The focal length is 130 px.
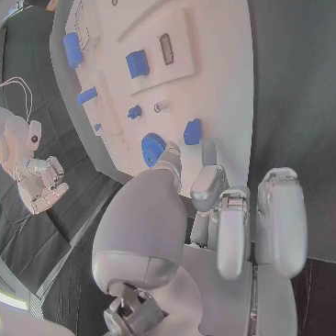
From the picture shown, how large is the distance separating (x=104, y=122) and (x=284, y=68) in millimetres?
301

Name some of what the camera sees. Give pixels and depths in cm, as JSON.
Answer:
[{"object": "gear", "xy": [152, 147], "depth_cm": 19.4}]

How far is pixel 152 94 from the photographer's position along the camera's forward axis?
0.514ft

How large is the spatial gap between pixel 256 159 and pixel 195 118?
82 millimetres

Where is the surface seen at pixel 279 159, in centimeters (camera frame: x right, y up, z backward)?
(11.8, 0.9, -9.9)

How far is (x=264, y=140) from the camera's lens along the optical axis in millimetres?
102

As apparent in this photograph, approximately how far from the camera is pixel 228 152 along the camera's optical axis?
5.29 inches

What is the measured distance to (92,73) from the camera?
0.696 feet

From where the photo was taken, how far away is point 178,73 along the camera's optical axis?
0.361 ft

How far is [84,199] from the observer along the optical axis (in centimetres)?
111.1

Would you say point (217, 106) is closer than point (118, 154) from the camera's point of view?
Yes

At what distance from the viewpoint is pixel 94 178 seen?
120.5 centimetres

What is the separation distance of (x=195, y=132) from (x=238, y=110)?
4.9cm

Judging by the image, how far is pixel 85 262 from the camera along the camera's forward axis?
2.485 feet

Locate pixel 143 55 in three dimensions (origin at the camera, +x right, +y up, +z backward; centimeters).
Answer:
(-3.0, 9.9, -11.7)

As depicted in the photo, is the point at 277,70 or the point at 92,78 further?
the point at 92,78

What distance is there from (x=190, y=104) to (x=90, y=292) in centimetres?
98.9

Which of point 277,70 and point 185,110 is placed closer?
point 277,70
